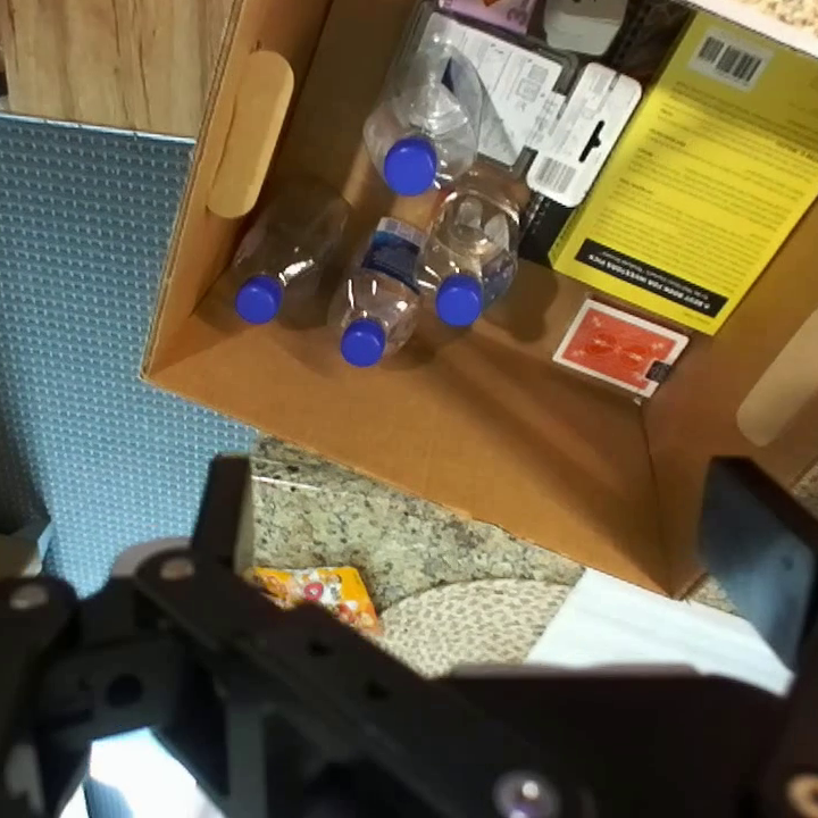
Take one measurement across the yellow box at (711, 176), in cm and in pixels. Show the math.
True size ~ 14.2 cm
Edge pixels: (627, 125), (794, 227)
Size in the image = sqrt((794 - 627)**2 + (227 - 125)**2) = 196 px
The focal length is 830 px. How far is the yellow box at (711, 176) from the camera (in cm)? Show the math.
Distance = focal length * true size / size in the image = 830 * 14.2 / 196 = 60.1 cm
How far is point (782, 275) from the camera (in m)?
0.591
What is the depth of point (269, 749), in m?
0.100
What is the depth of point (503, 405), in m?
0.666
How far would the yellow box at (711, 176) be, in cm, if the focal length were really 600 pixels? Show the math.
Distance = focal length * true size / size in the image = 600 * 14.2 / 196 = 43.5 cm
